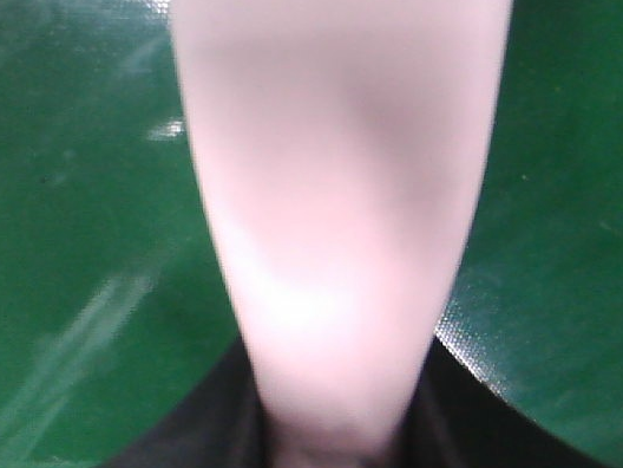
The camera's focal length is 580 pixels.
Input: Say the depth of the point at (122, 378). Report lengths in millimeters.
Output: Approximately 176 mm
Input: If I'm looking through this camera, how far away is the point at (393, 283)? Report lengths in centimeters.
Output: Approximately 8 cm
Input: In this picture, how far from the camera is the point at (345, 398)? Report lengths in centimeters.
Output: Approximately 9 cm
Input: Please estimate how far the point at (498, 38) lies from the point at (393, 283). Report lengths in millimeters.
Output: Approximately 62 mm
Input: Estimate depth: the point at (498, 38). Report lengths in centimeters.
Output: Approximately 12 cm
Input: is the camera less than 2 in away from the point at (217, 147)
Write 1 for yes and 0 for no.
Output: 0
